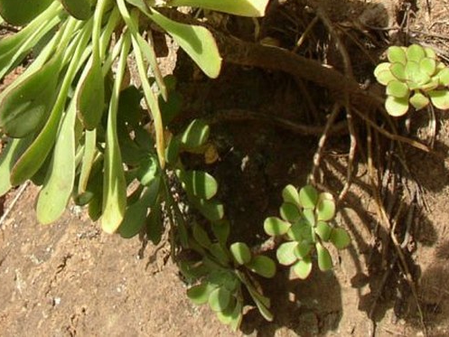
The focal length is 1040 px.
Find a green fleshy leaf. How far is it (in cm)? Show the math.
Position in the image: (60, 173)
Edge pixels: (48, 223), (74, 103)
Size in pixels = √((74 - 48)² + (223 - 103)²) = 123 px
Actual size ≈ 7.5 cm
Depth = focal length · actual size / size in pixels = 1040 · 7.5 / 123 = 63.4 cm
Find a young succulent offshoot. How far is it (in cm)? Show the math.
Position in the image: (226, 274)
Edge pixels: (194, 224), (267, 320)
Size in pixels = √((267 - 194)² + (320 - 224)²) = 121 px
Actual size ≈ 8.6 cm
Depth = focal length · actual size / size in pixels = 1040 · 8.6 / 121 = 73.9 cm
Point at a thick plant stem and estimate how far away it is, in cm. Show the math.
Position in the image: (294, 69)
Edge pixels: (212, 32), (382, 101)
Size in pixels = √((382 - 212)² + (101 - 32)²) = 183 px
Actual size ≈ 12.9 cm
Depth = focal length · actual size / size in pixels = 1040 · 12.9 / 183 = 73.3 cm
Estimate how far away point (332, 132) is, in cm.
76.5
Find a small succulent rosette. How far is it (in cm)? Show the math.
Position in the image: (306, 229)
Edge pixels: (304, 187), (307, 276)
Size in pixels = √((307 - 304)² + (276 - 187)²) = 89 px
Actual size ≈ 6.0 cm
Depth = focal length · actual size / size in pixels = 1040 · 6.0 / 89 = 70.1 cm
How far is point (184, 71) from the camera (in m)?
0.818
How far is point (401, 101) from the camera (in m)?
0.675
